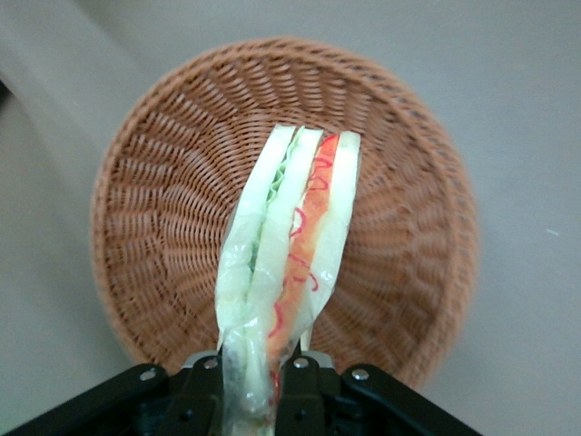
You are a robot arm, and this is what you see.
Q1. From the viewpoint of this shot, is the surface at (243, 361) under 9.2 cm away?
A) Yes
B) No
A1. B

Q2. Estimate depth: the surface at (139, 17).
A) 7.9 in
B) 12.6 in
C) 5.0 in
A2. B

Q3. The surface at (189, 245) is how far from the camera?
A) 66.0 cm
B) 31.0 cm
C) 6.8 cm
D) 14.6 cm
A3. B

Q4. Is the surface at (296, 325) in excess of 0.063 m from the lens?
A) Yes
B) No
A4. A

